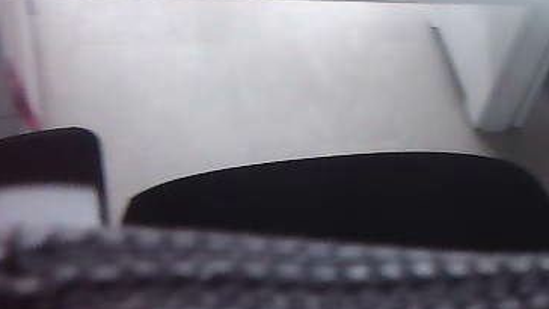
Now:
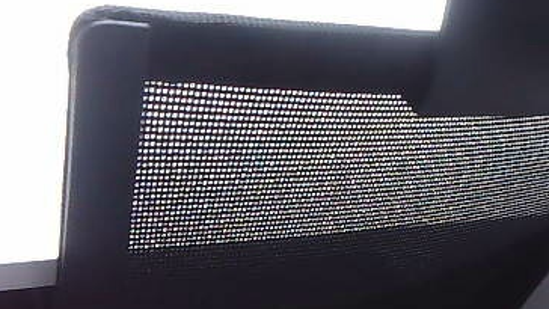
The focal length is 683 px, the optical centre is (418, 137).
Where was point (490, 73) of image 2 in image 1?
out of view
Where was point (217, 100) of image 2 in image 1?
out of view
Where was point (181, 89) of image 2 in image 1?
out of view
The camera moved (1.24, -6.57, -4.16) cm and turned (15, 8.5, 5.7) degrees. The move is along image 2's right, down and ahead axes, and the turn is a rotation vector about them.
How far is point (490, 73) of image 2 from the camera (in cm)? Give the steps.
In image 1: out of view, so can't triangulate
Estimated depth ≈ 36.9 cm
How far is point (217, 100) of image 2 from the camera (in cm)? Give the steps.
In image 1: out of view, so can't triangulate
Estimated depth ≈ 34.9 cm
